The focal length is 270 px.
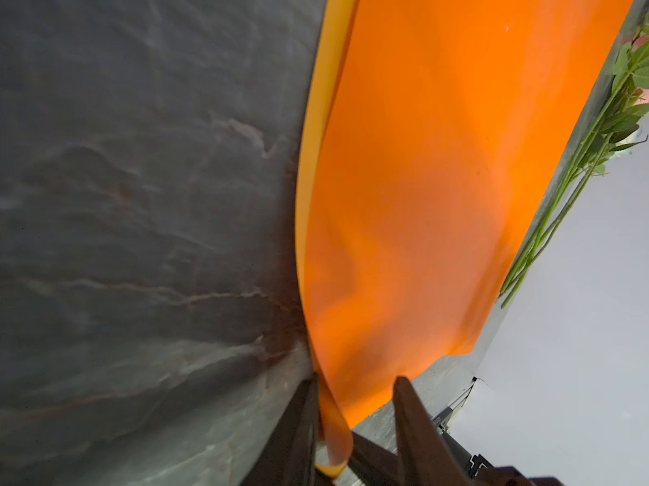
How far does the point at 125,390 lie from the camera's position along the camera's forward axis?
0.073 meters

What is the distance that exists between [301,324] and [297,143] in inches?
2.54

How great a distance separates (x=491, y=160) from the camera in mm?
134

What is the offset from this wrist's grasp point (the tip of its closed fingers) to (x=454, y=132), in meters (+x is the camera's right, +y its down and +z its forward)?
(0.043, -0.090, 0.008)

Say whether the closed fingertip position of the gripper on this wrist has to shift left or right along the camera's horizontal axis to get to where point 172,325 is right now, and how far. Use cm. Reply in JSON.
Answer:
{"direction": "left", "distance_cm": 4.7}

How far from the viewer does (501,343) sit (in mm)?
635

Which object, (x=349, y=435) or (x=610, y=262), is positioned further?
(x=610, y=262)

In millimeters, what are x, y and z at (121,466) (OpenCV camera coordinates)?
(-55, 57, 81)

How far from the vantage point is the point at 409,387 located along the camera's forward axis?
0.279 feet

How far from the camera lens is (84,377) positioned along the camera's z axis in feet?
0.216

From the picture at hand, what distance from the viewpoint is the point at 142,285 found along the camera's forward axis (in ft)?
0.216

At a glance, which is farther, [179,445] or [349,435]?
[349,435]

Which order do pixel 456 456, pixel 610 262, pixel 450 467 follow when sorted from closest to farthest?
pixel 450 467
pixel 456 456
pixel 610 262

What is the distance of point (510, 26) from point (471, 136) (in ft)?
0.129

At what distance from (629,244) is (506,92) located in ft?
2.256

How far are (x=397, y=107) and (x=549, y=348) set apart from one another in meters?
0.748

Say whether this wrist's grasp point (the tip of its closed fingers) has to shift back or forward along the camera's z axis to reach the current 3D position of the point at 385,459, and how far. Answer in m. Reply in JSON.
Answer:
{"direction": "forward", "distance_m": 0.022}

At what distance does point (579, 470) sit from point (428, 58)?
2.842 feet

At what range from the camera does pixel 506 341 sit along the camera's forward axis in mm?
629

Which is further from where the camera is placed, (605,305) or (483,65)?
(605,305)

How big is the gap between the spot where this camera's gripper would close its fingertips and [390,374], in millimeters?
107

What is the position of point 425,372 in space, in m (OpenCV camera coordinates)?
(0.099, 0.117, 0.258)

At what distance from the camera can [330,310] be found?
4.58 inches

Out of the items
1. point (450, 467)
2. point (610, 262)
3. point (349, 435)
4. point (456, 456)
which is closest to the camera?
point (450, 467)

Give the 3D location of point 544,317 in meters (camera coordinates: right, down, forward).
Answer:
(0.507, 0.159, 0.585)

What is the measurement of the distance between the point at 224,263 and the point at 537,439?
0.839 metres

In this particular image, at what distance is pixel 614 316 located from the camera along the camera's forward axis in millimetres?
517
